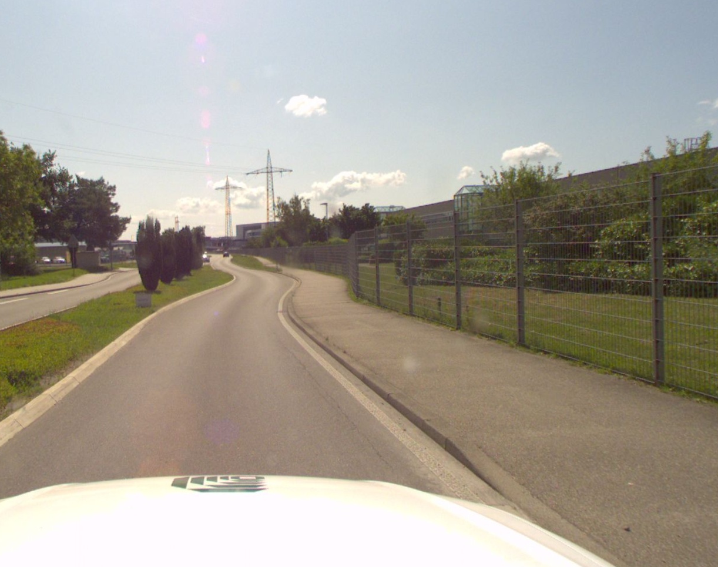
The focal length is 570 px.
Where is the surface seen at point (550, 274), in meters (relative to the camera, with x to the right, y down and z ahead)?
(4.12, -0.23, 14.69)

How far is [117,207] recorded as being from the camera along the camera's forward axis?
185 feet

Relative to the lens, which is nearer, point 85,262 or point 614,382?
point 614,382

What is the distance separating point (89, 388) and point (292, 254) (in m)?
52.5

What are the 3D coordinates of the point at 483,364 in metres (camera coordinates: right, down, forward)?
(1.37, 0.96, 7.55)

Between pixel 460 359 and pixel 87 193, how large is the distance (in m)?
60.0

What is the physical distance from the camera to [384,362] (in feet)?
25.6

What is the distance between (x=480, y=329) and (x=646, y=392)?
423 centimetres

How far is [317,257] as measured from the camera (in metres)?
46.9

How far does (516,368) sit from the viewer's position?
7307mm

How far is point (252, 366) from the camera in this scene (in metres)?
7.88

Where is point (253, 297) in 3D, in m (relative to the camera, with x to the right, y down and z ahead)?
(-4.10, 0.55, 21.33)

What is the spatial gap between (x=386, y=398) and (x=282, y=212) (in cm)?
7083

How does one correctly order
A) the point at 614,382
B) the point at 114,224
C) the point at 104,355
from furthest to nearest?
the point at 114,224 > the point at 104,355 > the point at 614,382

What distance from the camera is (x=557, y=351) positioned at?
826 cm

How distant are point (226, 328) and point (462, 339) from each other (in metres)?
5.10

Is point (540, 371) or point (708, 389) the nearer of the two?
point (708, 389)

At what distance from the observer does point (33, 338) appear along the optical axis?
913 centimetres

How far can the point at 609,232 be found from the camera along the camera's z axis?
46.1ft

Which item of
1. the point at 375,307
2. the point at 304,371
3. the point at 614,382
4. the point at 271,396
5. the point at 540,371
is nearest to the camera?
the point at 271,396

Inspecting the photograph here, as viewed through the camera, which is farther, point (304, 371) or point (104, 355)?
point (104, 355)

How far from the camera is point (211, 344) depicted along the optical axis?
32.3 ft

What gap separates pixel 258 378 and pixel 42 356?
3325 mm
